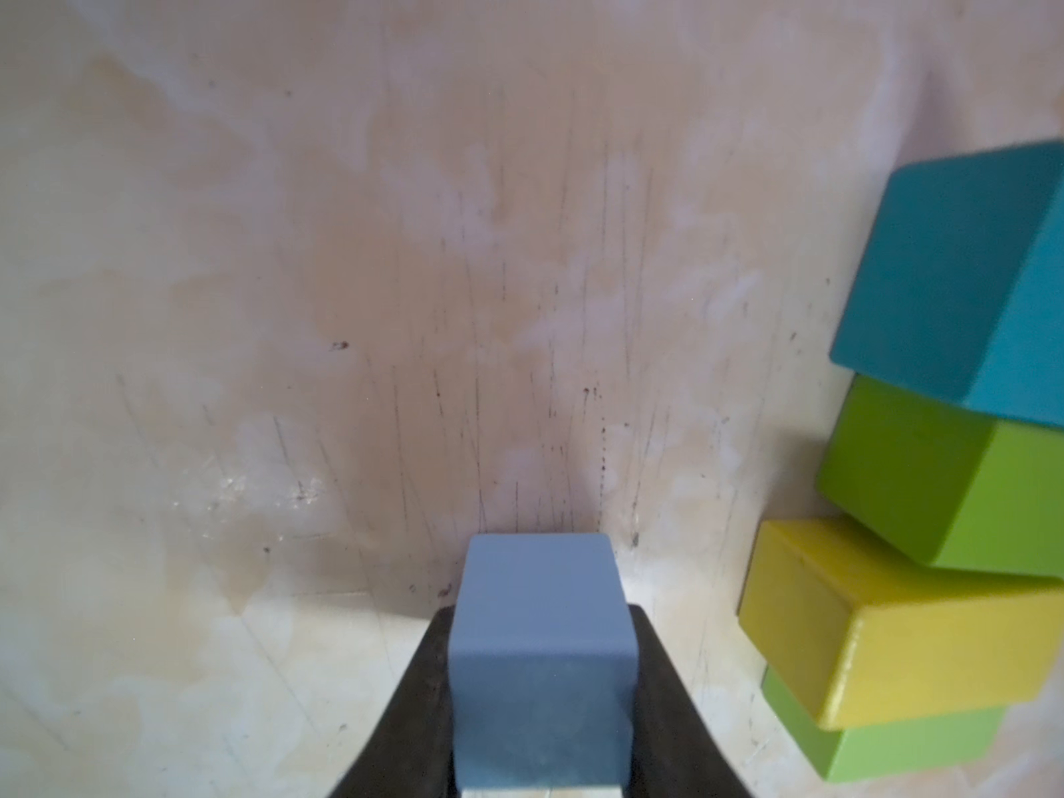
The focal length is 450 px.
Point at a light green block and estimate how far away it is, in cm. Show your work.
Pixel: (983, 491)
Opposite edges: (975, 569), (1012, 421)
Size in the image = sqrt((1012 - 975)**2 + (569 - 421)**2) = 153 px
Actual size ~ 2.9 cm
Depth = focal length * actual size / size in the image = 450 * 2.9 / 153 = 8.5 cm
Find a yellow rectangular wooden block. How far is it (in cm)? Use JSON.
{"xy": [885, 638], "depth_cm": 8.9}
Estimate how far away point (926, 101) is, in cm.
9.1
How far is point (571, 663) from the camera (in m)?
0.071
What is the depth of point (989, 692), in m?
0.100
